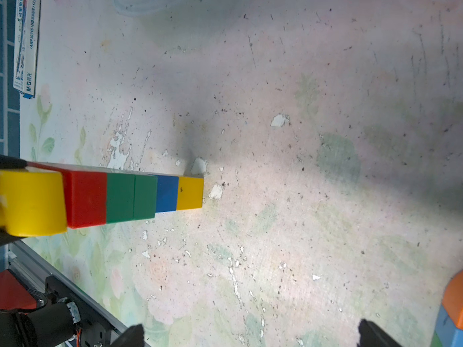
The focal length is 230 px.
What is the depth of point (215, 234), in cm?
25.0
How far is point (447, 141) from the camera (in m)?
0.15
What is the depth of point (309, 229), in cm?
20.1
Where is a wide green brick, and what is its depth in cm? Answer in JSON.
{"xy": [144, 181], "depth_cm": 17.0}
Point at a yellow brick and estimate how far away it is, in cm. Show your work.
Location: (190, 185)
Endpoints: (189, 208), (191, 177)
Apparent size = √((191 − 189)² + (208 − 177)²) = 31 px
True size ≈ 3.1 cm
Distance = focal length × true size / apparent size = 230 × 3.1 / 31 = 23.0 cm
